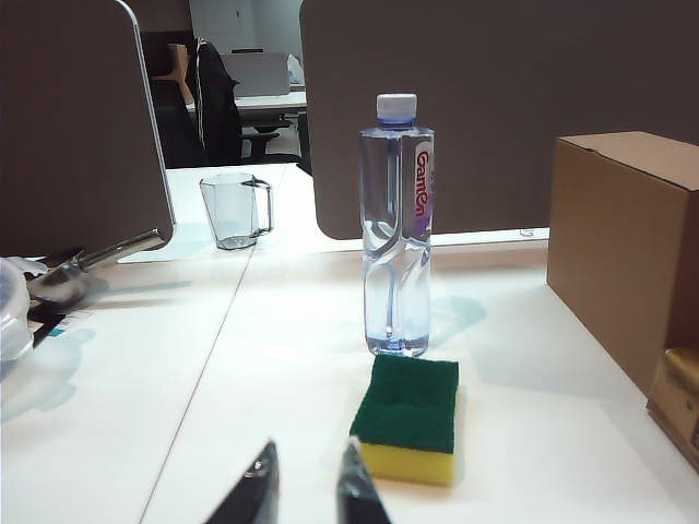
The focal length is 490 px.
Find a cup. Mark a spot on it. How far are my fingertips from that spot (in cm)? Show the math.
Where the fingertips would meet: pixel (310, 462), depth ≈ 9.5 cm
Cup: pixel (232, 211), depth ≈ 73.1 cm
Ahead = object depth - fingertip depth = 73.1 - 9.5 = 63.6 cm
Right of the fingertips ≈ -17.8 cm
Down from the fingertips ≈ -11.5 cm
Straight-line distance = sqrt(ahead^2 + right^2 + down^2) = sqrt(63.6^2 + (-17.8)^2 + (-11.5)^2) = 67.0 cm
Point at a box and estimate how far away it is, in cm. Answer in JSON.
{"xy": [623, 251], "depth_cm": 41.5}
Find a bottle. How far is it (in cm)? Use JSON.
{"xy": [395, 224], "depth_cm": 41.2}
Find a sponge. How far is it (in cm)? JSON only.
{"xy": [410, 419], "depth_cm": 34.5}
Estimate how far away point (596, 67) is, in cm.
63.8
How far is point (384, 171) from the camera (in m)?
0.40
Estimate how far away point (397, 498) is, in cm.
31.6
